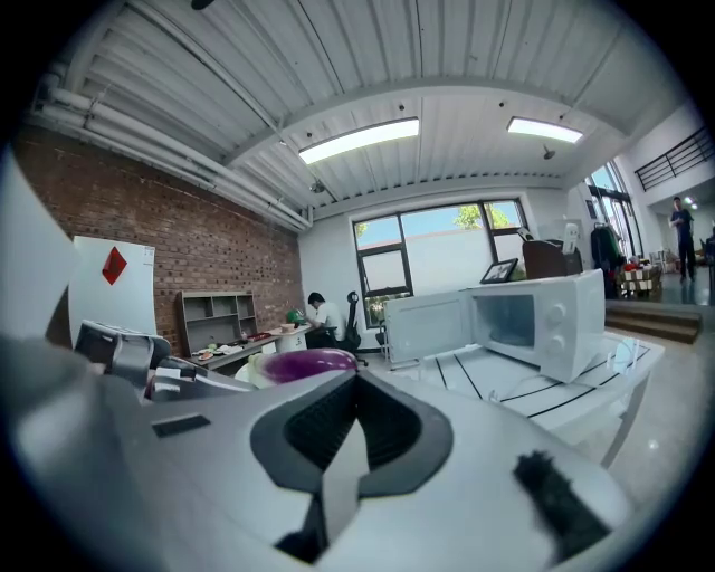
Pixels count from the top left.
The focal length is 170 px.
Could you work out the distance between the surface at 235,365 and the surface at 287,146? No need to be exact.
264 centimeters

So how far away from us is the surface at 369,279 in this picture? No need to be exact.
332 centimeters

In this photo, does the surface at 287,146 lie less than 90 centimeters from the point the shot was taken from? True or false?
false

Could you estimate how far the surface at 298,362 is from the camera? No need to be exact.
17 centimeters

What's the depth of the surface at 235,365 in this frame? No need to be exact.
156 centimeters

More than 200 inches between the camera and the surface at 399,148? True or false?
false

